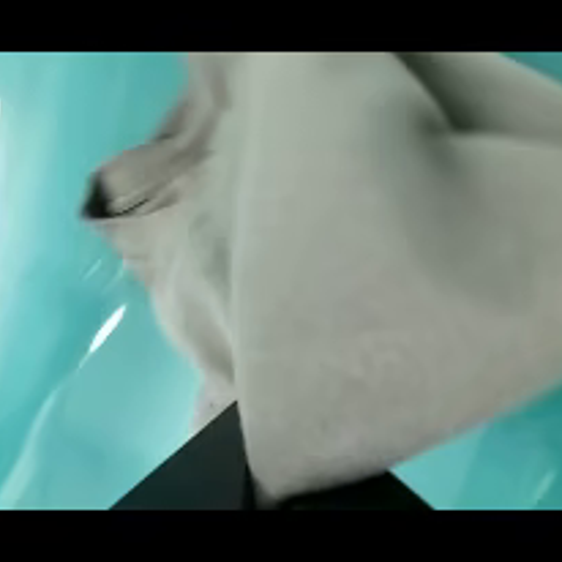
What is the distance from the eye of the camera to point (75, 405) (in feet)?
1.263

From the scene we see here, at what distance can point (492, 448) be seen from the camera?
0.300 metres

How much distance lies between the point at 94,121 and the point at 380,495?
30.7 cm

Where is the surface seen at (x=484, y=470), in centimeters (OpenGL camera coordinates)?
(9.6, -9.0, -30.1)

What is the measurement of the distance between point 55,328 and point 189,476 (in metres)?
0.302

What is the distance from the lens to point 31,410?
0.396 m

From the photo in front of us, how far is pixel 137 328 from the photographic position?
0.368 metres

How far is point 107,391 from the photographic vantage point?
37.7 cm

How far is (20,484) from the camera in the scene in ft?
1.305

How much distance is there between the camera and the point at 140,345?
368mm

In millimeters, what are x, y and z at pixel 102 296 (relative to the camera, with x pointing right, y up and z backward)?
(-109, -9, -377)

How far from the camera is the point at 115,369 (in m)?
0.375

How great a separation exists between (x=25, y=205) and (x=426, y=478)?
281 mm

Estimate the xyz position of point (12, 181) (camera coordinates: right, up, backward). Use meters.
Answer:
(-0.167, 0.062, -0.381)

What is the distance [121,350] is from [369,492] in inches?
11.24

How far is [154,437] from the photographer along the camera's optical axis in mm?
365

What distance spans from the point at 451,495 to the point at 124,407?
7.57 inches

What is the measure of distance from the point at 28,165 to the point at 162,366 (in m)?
0.149
